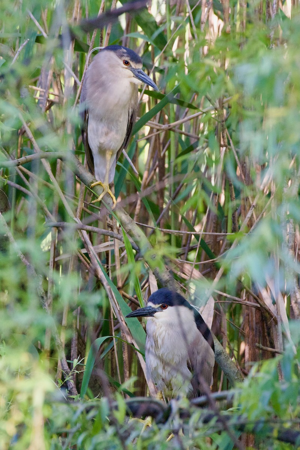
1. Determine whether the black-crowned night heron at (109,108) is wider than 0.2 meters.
no
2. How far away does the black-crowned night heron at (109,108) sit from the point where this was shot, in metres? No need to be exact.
1.8 meters
